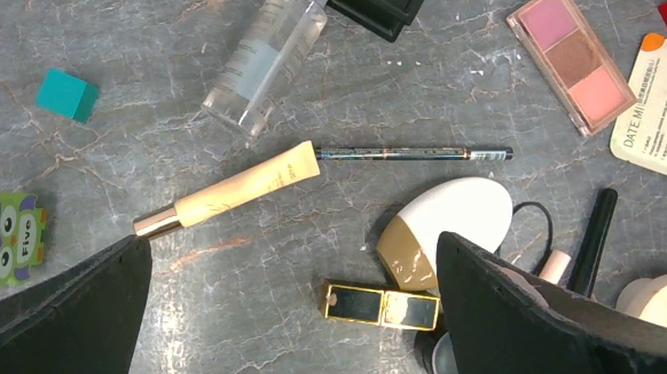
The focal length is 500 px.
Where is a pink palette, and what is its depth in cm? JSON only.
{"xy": [551, 28], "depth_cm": 35.4}
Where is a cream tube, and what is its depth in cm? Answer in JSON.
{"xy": [291, 167], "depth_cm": 32.6}
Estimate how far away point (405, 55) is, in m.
0.350
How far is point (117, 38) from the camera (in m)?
0.331
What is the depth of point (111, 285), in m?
0.115
